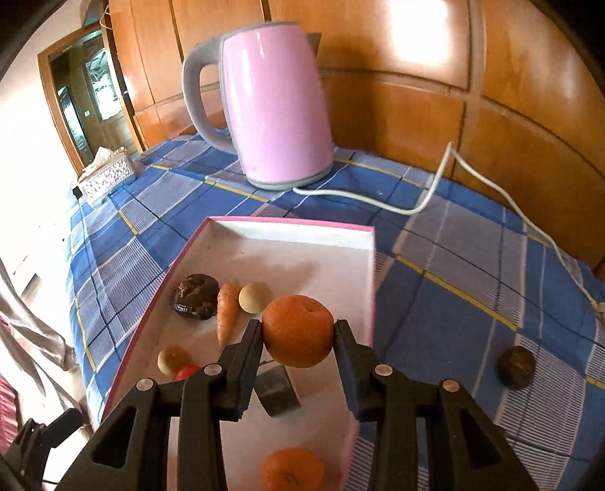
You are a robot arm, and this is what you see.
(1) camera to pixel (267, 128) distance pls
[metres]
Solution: Approx. 0.259 m.
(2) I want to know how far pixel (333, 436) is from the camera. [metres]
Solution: Approx. 0.127 m.
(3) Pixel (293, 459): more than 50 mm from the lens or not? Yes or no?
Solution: Yes.
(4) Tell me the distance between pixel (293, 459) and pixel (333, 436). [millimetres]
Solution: Approx. 40 mm.
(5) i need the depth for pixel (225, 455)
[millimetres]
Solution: Approx. 121 mm.
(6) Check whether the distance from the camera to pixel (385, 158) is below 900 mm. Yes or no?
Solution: Yes.
